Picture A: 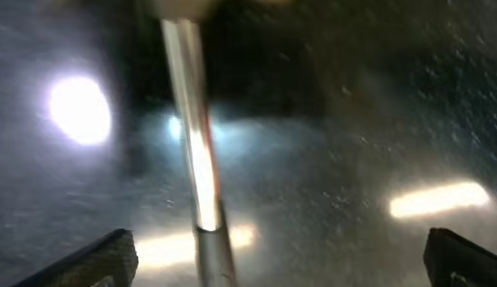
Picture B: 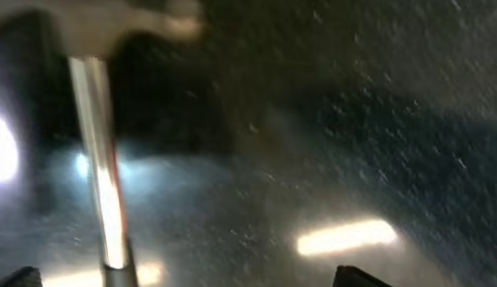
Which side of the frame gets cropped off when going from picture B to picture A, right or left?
right
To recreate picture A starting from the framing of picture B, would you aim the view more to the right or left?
left
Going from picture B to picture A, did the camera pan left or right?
left
